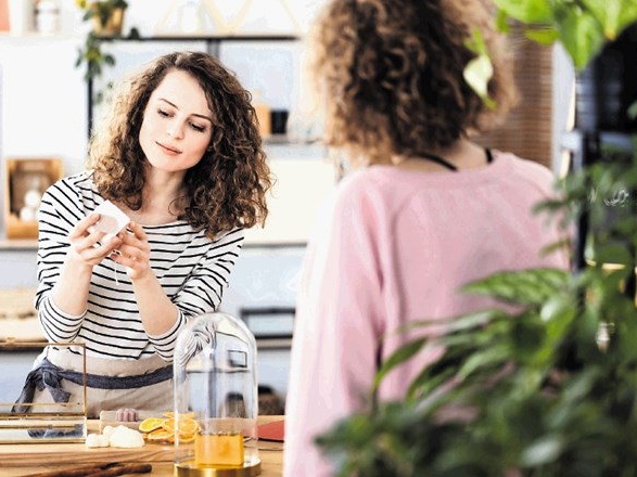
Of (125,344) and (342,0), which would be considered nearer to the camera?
(342,0)

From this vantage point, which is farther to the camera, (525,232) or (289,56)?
(289,56)

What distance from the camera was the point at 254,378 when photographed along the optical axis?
244 cm

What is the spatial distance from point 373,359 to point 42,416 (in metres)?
1.11

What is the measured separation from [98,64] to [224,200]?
9.78ft

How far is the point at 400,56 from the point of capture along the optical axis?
1539 mm

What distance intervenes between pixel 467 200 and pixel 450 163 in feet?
0.25

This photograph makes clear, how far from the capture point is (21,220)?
5.57 m

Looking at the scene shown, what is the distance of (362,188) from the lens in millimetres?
1519

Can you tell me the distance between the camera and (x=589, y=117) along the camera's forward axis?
151 centimetres

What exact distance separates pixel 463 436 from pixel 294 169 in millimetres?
4703

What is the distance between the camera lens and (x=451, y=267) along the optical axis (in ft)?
5.00

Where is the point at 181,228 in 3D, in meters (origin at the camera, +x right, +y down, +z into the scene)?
(-0.32, -0.02, 2.83)

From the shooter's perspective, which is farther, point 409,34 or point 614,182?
point 409,34

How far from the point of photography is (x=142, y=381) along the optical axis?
8.92 feet

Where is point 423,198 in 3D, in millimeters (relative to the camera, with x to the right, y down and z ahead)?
(134, -51, 1523)

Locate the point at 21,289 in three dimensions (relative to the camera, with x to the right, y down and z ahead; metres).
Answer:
(-1.37, 0.24, 5.48)

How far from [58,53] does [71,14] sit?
0.22m

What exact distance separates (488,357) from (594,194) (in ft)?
0.97

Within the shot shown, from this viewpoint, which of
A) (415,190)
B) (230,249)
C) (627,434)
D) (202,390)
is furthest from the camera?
(230,249)

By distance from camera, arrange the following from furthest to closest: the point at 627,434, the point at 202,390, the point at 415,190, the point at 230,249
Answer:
the point at 230,249 → the point at 202,390 → the point at 415,190 → the point at 627,434

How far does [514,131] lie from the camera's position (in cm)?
559

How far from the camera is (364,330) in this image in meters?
1.50
